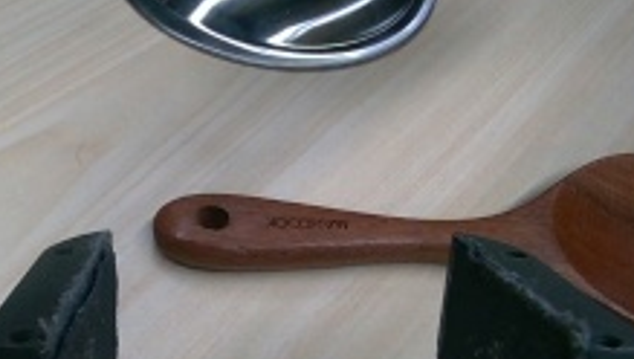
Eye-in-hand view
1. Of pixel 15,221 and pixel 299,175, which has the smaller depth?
Pixel 15,221.
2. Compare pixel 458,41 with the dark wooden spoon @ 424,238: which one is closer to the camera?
The dark wooden spoon @ 424,238.
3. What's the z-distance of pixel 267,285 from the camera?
0.193 metres.
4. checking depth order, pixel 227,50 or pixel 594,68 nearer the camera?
Pixel 227,50.
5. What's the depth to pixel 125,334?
0.172 metres.
